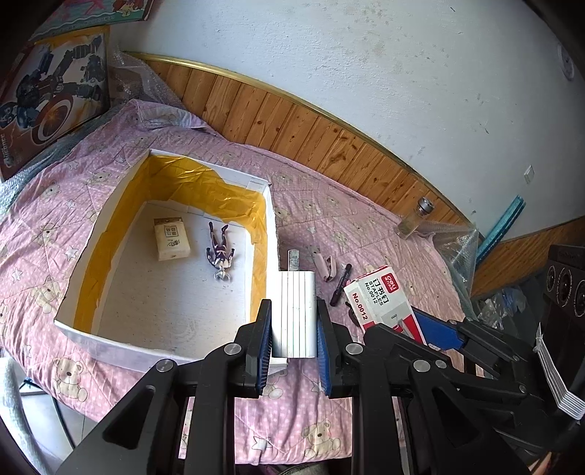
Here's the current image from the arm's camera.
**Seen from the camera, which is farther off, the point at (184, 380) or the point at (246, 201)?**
The point at (246, 201).

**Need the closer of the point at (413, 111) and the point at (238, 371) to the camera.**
The point at (238, 371).

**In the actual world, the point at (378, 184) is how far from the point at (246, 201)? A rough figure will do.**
60 cm.

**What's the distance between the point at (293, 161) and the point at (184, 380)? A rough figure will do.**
77 cm.

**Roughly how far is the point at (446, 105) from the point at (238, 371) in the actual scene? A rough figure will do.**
93 cm.

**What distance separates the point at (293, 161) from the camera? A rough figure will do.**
75 cm.

